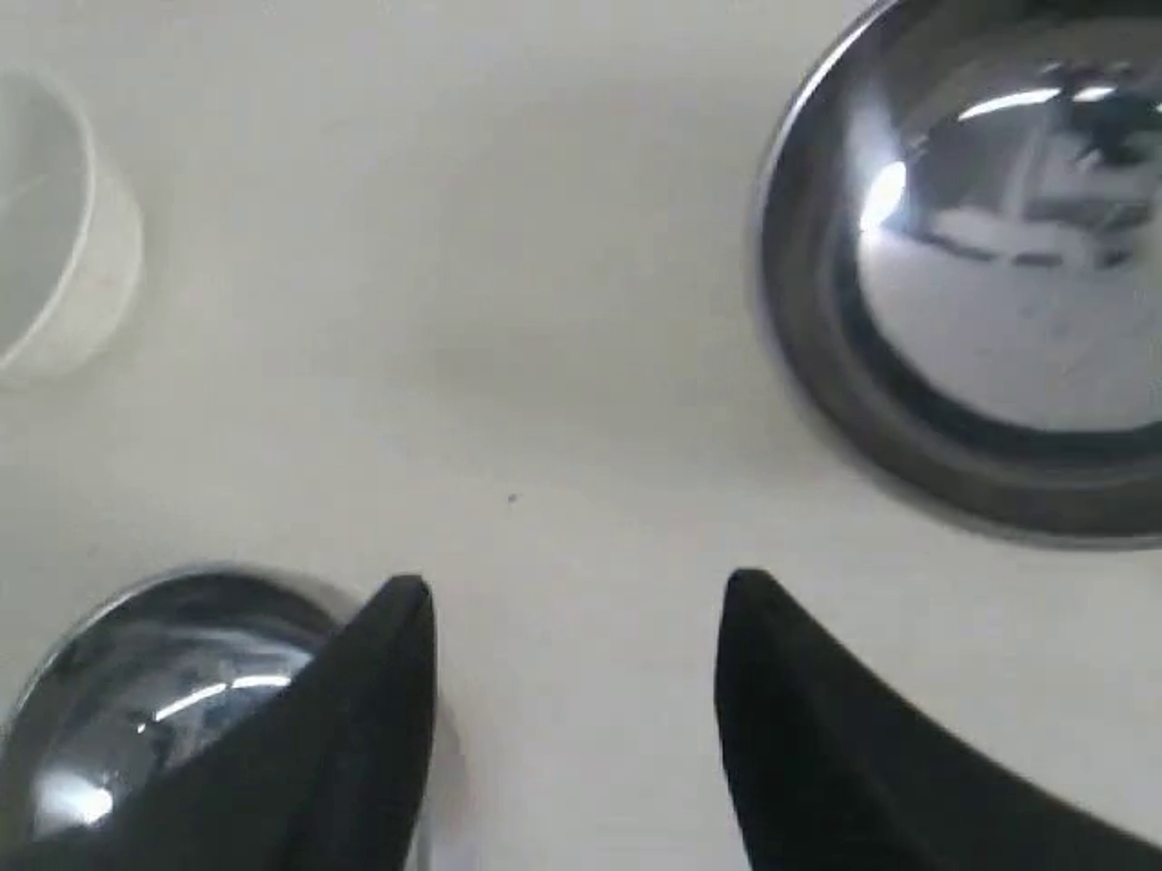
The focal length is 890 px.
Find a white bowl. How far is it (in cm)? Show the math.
Pixel: (75, 322)
Edge pixels: (71, 100), (71, 369)
Size in pixels = 369 - 100 = 269 px
Real size ≈ 10.1 cm
Distance from the camera = focal length * real size / size in pixels = 890 * 10.1 / 269 = 33.4 cm
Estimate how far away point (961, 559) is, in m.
0.236
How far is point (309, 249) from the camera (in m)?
0.328
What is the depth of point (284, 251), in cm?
33.1
